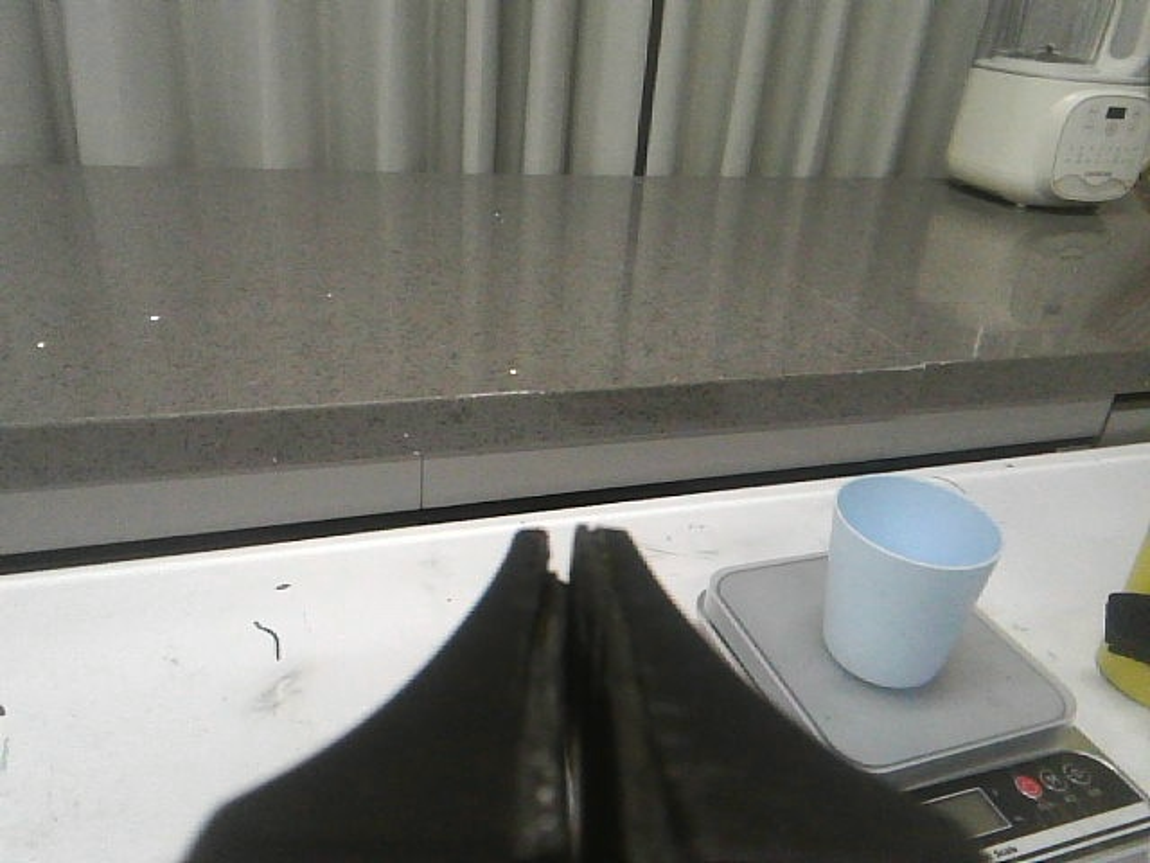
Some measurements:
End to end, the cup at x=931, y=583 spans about 0.103 meters.
